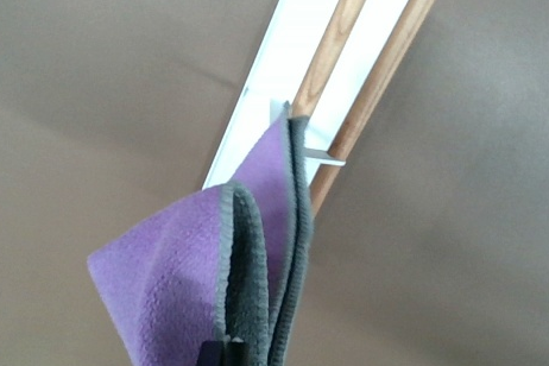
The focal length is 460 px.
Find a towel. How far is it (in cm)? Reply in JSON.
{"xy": [210, 269], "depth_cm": 16.0}
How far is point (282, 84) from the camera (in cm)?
40.2
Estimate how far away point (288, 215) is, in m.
0.191
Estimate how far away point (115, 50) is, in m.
0.399
